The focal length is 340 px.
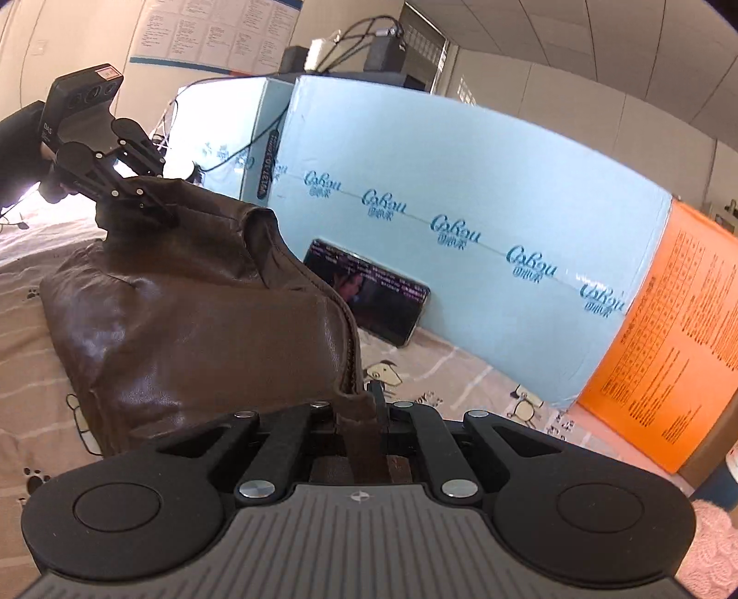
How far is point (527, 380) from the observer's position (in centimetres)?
35.3

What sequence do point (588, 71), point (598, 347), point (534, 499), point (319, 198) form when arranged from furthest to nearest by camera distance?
point (588, 71), point (319, 198), point (598, 347), point (534, 499)

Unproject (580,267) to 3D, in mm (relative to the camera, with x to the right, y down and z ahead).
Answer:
(225, -39, 293)

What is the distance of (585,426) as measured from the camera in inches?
12.72

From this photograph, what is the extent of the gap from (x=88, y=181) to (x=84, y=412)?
204 mm

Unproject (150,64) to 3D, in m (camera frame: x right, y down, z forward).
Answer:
(-1.273, -1.496, 1.446)

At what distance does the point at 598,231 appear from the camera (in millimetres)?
275

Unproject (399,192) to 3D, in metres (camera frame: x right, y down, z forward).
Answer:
(0.047, -0.125, 0.365)

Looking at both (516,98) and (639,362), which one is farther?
(516,98)

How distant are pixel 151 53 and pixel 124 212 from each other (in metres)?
2.17

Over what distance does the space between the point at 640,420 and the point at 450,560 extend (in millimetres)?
442

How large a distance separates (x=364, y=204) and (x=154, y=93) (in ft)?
7.02

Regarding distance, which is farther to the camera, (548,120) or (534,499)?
(548,120)

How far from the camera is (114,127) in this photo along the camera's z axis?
0.865 feet

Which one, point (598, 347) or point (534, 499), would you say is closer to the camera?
point (534, 499)

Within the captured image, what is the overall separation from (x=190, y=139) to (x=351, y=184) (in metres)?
0.49

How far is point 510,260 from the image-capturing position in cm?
32.8

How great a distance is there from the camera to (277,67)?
210.2 centimetres

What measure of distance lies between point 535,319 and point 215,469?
34.7 cm

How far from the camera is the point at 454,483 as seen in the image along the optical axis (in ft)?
0.18

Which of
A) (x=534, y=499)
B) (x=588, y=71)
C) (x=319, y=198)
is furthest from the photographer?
(x=588, y=71)

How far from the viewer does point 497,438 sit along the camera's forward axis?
0.07 m

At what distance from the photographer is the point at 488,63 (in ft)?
10.59
